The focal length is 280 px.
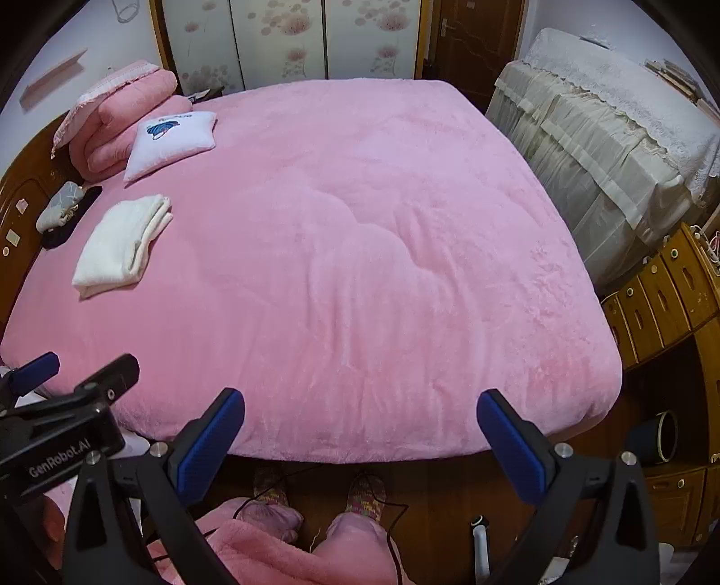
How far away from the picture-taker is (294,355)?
401 millimetres

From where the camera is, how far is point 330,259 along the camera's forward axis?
490mm

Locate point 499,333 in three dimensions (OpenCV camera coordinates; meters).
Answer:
(0.230, 0.042, 0.421)

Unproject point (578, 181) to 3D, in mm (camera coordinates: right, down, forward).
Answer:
(981, -579, 868)

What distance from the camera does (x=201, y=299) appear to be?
0.452m

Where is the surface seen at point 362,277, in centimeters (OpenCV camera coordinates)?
(0.1, -5.3, 47.1)

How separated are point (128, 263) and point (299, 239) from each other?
1.307 ft

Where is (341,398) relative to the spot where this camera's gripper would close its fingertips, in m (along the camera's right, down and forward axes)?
(-0.030, 0.091, 0.246)

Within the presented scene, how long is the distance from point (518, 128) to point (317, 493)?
207.7 centimetres

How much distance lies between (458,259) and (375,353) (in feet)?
0.796

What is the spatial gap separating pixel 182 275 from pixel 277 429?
0.369 meters

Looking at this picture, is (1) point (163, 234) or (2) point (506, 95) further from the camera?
(2) point (506, 95)

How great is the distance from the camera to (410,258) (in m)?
0.495

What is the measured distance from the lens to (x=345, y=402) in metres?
0.374

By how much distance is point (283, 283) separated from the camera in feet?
1.524

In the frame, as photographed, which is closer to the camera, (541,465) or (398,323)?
(541,465)

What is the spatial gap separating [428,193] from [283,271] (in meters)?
0.373

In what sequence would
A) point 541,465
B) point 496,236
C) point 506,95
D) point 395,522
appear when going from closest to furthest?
1. point 541,465
2. point 496,236
3. point 395,522
4. point 506,95

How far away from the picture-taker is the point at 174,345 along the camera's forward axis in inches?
15.94

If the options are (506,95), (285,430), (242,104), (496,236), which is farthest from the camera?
(506,95)

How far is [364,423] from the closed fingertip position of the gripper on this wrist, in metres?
0.270

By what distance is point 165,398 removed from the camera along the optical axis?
0.362 metres

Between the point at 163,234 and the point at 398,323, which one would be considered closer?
the point at 398,323

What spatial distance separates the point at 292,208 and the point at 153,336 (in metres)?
0.395

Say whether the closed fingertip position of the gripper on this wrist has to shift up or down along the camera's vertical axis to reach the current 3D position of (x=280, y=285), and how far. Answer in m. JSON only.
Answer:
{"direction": "up", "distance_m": 0.077}

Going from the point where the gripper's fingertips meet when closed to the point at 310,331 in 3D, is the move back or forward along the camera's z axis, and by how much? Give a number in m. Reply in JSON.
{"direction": "forward", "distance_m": 0.290}

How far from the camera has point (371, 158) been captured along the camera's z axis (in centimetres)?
66.9
